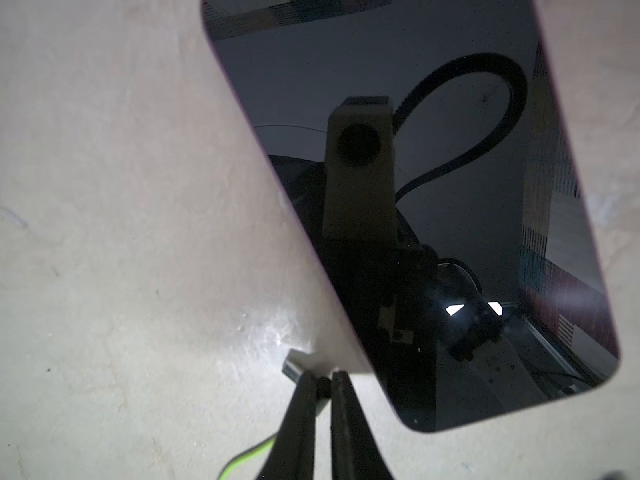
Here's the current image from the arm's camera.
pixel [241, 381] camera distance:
11.4 centimeters.
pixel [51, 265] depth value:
11.1 centimeters.
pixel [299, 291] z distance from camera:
9.9 centimeters.
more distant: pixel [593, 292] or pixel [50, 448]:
Pixel [50, 448].
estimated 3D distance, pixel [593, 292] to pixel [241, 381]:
12.9 centimeters.
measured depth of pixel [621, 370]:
9.1 centimeters.
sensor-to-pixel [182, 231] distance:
9.9 centimeters.
